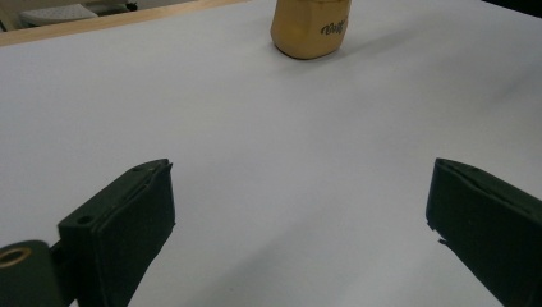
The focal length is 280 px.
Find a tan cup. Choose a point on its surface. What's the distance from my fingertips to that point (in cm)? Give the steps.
Where the fingertips would meet: at (294, 172), depth ≈ 11.4 cm
Tan cup: at (309, 21), depth ≈ 27.3 cm
Forward = object depth - fingertip depth = 27.3 - 11.4 = 15.9 cm
Right of the fingertips ≈ 2.9 cm
Down from the fingertips ≈ -13.8 cm
Straight-line distance = √(forward² + right² + down²) = √(15.9² + 2.9² + (-13.8)²) = 21.3 cm
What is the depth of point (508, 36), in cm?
39.1
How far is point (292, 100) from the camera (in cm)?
25.0
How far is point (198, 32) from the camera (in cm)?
33.6
